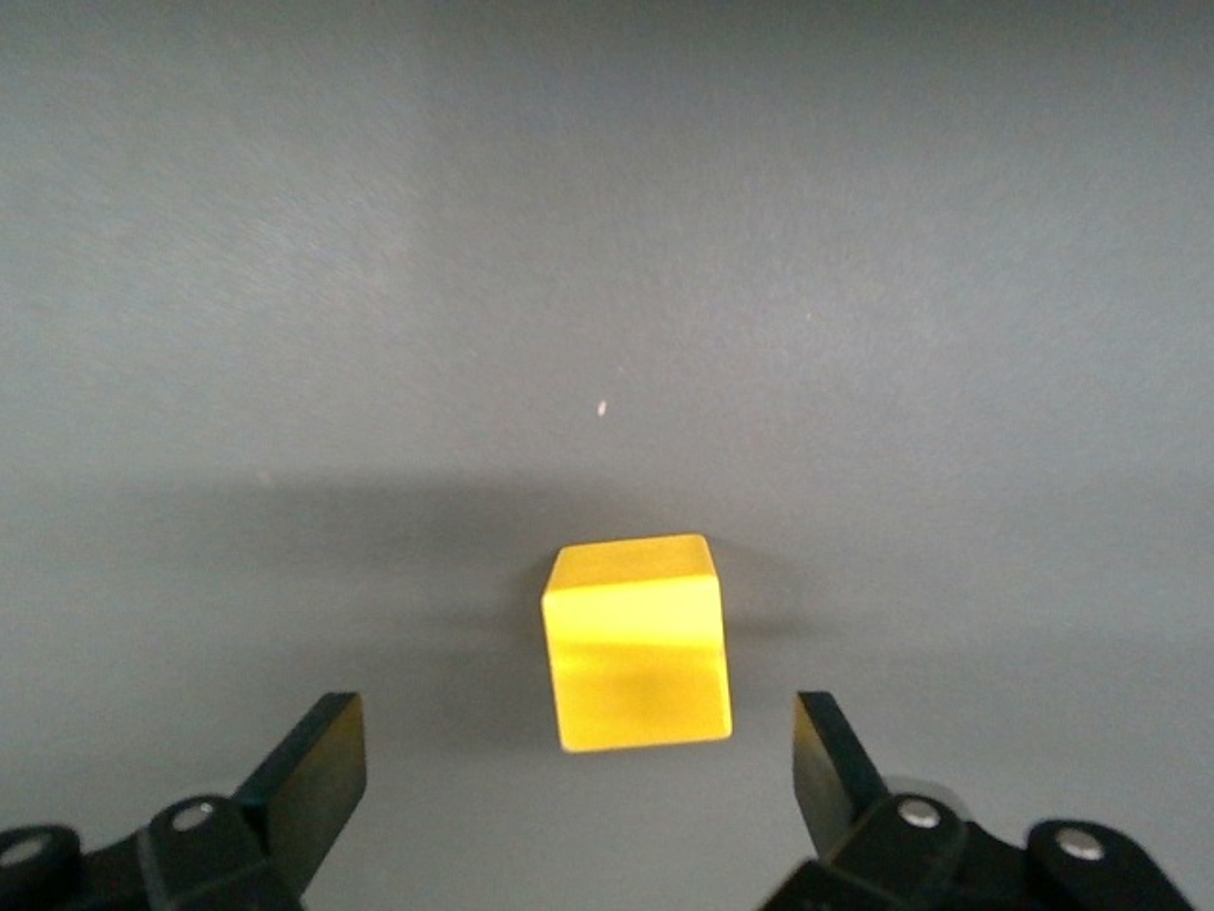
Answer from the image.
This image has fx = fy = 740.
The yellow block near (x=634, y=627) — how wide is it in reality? About 4.9cm, judging by the image.
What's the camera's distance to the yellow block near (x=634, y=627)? I'd say 20.5cm.
